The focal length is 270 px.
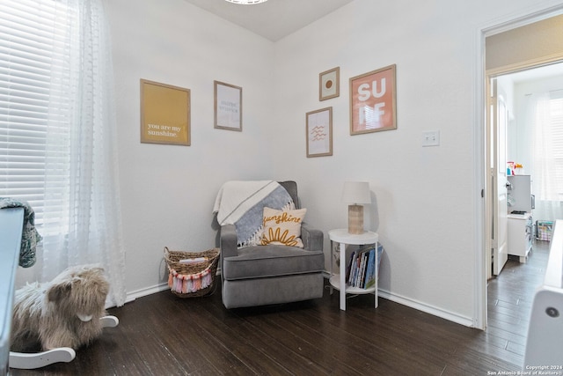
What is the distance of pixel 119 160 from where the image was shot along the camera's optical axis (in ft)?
7.14

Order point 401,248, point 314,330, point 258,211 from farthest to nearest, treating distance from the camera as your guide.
point 258,211 > point 401,248 > point 314,330

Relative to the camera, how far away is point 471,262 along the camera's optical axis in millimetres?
1812

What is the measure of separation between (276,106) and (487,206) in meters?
2.44

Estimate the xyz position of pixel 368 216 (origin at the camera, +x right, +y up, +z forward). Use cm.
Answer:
(76, -25, 237)

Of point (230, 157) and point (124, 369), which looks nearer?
point (124, 369)

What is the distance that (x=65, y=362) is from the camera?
4.74 feet

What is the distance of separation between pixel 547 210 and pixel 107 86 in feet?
19.9

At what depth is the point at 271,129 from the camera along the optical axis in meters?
3.28

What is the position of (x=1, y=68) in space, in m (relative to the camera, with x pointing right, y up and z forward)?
(-1.77, 0.75, 1.71)

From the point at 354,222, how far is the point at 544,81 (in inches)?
179

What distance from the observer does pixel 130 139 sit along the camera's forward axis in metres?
2.23

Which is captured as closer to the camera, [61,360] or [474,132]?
[61,360]

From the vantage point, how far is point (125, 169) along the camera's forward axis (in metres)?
2.21

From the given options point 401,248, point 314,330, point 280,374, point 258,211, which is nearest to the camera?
point 280,374

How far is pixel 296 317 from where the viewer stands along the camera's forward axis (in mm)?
1933

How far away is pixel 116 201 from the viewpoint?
209cm

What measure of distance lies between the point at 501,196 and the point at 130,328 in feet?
12.3

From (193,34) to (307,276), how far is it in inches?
94.9

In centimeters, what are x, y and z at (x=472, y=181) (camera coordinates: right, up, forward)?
(127, 4, 180)

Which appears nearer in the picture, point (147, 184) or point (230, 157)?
point (147, 184)

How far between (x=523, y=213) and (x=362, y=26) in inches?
123

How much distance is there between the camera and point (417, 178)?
2.06 meters
